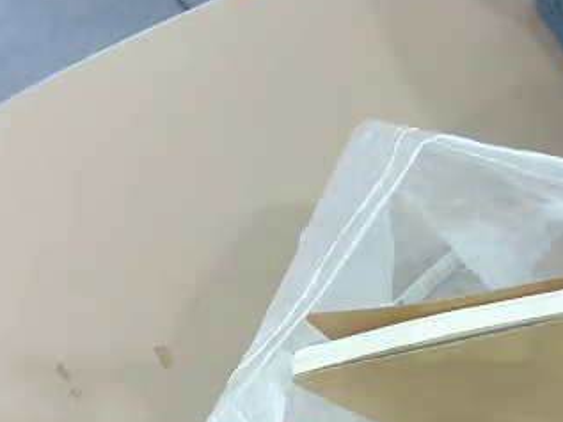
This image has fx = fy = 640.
What is the distance between the camera and the point at [11, 250]?
Answer: 35.9 centimetres
Roughly how far is the point at [514, 29] from the point at [164, 101] in the actual scene?
Answer: 24.8 centimetres
Report the depth value at the point at [164, 101].
Answer: 39.3 centimetres
